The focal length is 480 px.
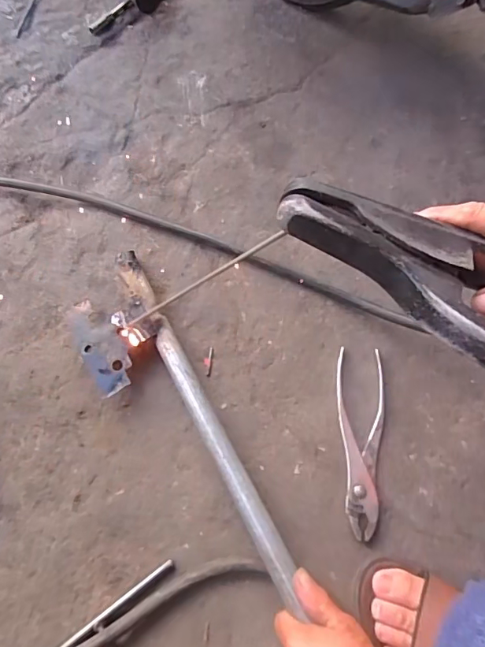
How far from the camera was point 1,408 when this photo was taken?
21.38 inches

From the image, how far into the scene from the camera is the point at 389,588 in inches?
18.77

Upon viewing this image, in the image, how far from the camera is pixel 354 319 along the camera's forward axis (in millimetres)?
578

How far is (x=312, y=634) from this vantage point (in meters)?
0.44

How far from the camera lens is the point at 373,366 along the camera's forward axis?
559 millimetres

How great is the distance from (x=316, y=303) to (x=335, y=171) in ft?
0.66

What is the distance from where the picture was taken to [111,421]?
542 mm

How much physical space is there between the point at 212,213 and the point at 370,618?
0.47 meters

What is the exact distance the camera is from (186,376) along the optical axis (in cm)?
52.4

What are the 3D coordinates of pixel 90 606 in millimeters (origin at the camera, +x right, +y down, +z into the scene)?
(-149, 272, 492)

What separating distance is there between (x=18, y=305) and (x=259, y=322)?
29.7 centimetres

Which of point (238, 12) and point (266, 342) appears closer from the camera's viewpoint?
point (266, 342)

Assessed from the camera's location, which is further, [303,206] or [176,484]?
[176,484]

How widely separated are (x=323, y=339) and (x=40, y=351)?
0.34 metres

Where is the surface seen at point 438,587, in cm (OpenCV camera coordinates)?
(18.0, 23.8, 47.4)

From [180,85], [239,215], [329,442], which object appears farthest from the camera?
[180,85]

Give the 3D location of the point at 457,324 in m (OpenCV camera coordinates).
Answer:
(0.132, -0.002, 0.300)

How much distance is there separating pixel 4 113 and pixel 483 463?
2.558ft

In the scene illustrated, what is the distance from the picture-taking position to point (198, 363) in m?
0.56

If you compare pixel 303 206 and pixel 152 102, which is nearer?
pixel 303 206

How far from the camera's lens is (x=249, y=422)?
1.778 feet

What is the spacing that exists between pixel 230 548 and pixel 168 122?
0.55 m

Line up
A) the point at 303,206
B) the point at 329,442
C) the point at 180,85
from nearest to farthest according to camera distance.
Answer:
the point at 303,206 < the point at 329,442 < the point at 180,85
